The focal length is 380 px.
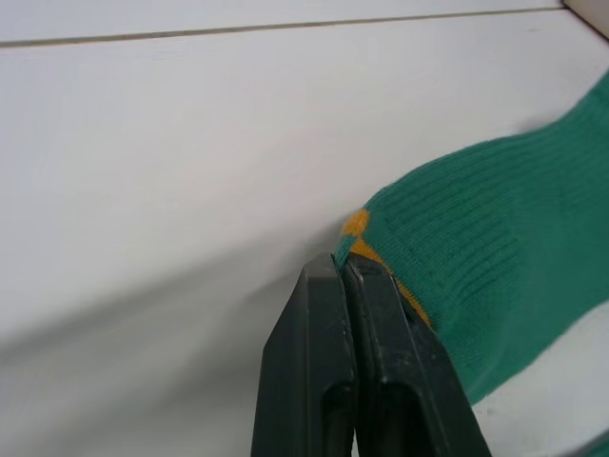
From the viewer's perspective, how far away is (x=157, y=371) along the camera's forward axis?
0.104m

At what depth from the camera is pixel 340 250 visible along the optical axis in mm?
95

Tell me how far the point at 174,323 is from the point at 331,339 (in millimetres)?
67

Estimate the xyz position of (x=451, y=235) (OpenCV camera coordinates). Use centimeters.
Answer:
(4.1, 0.2, 10.5)

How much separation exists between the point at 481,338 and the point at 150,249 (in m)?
0.103

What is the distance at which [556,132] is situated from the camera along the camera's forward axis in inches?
5.91

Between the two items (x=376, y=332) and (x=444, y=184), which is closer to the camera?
(x=376, y=332)

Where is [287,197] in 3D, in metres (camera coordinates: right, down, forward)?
(-0.006, -0.011, 0.139)

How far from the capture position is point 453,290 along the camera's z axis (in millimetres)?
101

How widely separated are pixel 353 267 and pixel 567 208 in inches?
4.05

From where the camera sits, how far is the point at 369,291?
7.1 centimetres

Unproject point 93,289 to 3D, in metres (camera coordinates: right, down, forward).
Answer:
(-0.063, 0.018, 0.110)

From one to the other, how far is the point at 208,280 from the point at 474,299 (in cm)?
7.9

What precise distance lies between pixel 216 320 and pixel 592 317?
0.138m

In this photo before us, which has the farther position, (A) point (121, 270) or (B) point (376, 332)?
(A) point (121, 270)

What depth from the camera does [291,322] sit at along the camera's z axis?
68mm

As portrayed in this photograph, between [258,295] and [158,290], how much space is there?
0.101 feet

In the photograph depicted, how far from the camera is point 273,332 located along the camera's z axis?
7.1 cm

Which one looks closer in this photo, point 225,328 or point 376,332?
point 376,332

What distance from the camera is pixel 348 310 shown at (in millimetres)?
71

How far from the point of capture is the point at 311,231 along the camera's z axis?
0.428 feet
